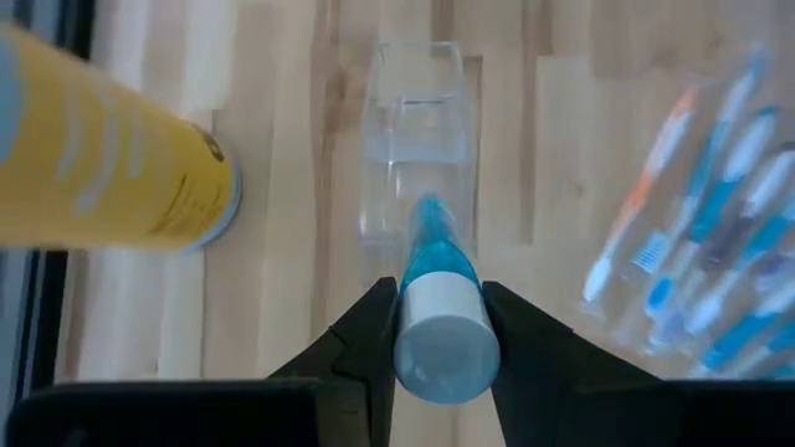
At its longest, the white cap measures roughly 0.029 metres.
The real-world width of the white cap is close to 0.020 metres.
